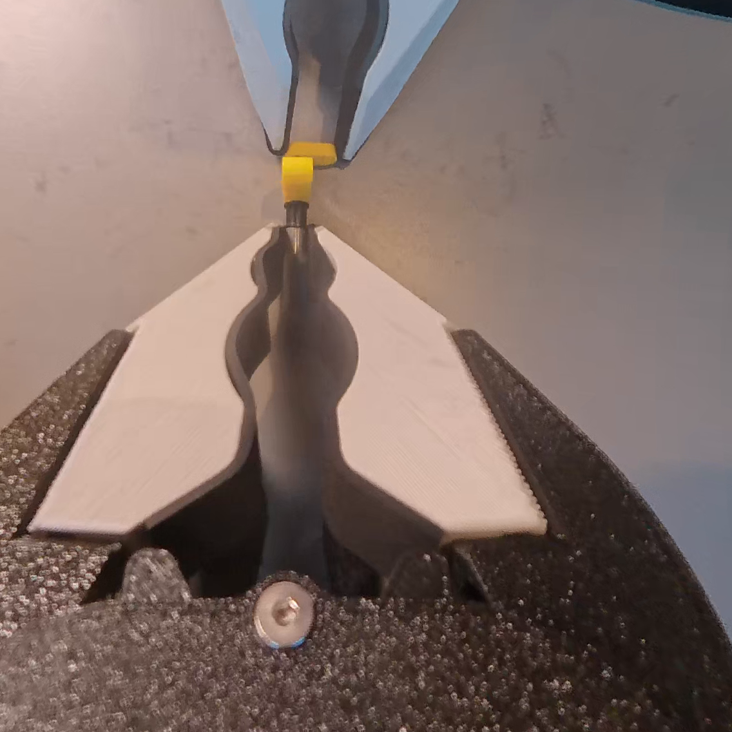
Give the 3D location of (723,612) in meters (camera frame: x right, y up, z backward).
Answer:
(0.100, -0.067, -0.178)

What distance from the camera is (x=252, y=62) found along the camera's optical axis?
12.0 centimetres

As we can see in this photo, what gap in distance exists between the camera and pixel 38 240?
13.4 centimetres

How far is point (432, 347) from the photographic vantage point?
96mm

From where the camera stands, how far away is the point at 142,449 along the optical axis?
2.86 inches

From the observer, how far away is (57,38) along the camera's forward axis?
0.435 feet

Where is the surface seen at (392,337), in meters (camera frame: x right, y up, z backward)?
(0.004, 0.006, -0.097)

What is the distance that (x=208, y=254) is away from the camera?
0.475 feet

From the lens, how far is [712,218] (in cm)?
17.9

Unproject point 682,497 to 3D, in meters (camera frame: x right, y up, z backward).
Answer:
(0.091, -0.036, -0.176)

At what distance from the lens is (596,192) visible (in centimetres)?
17.0

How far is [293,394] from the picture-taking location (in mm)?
150
